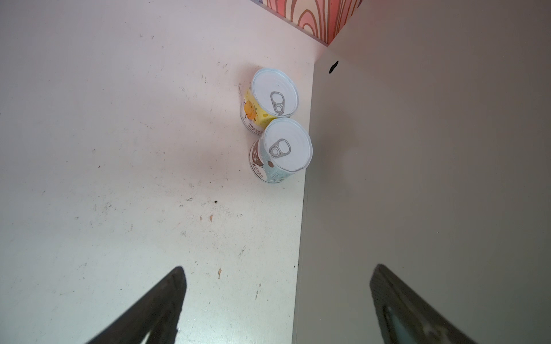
> Tell me the distance from the viewpoint to the spot at pixel (370, 265). A rough figure will do.
18 cm.
> Say how far the spot at pixel (220, 95) is from the spot at pixel (370, 265). A rough figure will do.
29 cm.
> So how much further back is the spot at pixel (312, 202) than the spot at pixel (468, 309), then? A rough figure will do.
18 cm.
> Order the spot at pixel (491, 307) and the spot at pixel (220, 95) by distance to the camera: which is closest?
The spot at pixel (491, 307).
> Distance of the spot at pixel (293, 300) from the lens? A rough figure will do.
27 cm.
> Distance of the spot at pixel (310, 182) from the lens? A rough figure will do.
31 cm.
> From the spot at pixel (293, 300), how far is the spot at pixel (312, 202)? A rough figure will do.
13 cm.
